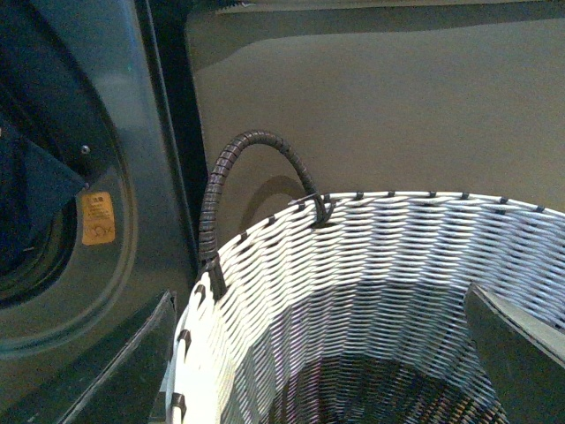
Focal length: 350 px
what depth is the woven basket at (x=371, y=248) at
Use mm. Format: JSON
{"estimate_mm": 388}
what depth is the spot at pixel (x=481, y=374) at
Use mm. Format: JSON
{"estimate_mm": 87}
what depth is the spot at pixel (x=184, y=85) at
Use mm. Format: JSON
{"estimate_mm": 324}
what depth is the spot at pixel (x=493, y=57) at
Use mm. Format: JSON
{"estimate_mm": 315}
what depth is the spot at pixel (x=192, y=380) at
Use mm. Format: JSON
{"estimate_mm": 189}
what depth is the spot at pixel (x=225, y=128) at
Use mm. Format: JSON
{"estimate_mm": 339}
